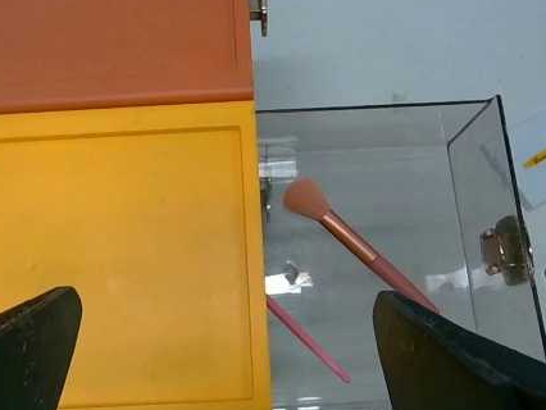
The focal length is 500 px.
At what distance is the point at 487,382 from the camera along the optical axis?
0.266 feet

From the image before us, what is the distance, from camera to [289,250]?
1.560 ft

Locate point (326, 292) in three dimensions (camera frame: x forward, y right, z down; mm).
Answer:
(465, 49, 82)

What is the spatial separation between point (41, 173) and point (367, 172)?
32.5cm

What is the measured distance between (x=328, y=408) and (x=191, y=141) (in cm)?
29.2

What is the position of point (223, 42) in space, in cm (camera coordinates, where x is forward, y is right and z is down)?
(27.1, -2.7, -8.5)

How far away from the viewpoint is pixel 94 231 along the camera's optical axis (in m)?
0.243

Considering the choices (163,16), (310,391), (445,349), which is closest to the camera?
(445,349)

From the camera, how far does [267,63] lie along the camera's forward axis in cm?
53.3

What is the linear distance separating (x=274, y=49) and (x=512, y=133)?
25.3cm

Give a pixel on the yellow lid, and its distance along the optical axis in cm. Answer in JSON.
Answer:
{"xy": [58, 259], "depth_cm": 23.8}

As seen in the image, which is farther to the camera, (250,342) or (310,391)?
(310,391)

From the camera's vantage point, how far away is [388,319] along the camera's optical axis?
0.136 metres

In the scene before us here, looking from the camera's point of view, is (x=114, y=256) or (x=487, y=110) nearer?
(x=114, y=256)

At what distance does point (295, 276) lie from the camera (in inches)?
18.45

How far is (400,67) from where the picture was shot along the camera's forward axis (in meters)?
0.536

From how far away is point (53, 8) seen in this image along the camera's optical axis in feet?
0.904

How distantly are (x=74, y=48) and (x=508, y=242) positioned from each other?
0.256 m
